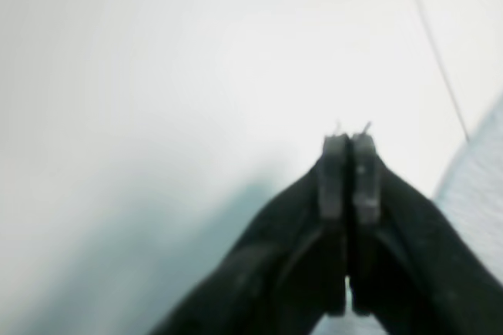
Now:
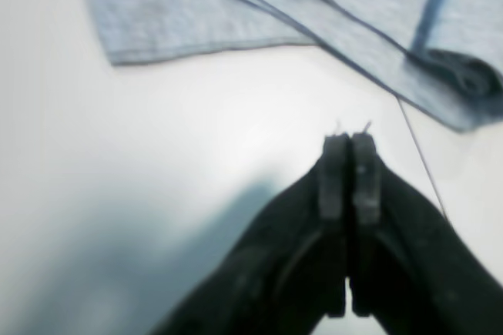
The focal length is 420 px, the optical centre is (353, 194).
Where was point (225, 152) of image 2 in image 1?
out of view
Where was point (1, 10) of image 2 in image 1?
[195, 226]
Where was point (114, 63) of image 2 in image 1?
hidden
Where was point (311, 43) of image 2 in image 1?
hidden
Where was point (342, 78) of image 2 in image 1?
hidden
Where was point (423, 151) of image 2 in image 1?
out of view
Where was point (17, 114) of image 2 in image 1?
hidden
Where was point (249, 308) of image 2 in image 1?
on the gripper
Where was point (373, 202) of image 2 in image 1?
on the gripper
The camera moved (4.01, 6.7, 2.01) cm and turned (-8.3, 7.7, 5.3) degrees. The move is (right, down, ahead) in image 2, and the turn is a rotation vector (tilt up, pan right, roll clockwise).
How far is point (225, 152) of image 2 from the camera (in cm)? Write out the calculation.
Match in image 1: out of view, so can't triangulate
Depth by eye ~ 18.0 cm
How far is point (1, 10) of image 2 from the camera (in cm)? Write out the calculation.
Match in image 1: (195, 226)
Lens distortion: too large to triangulate
Depth by eye ~ 16.0 cm
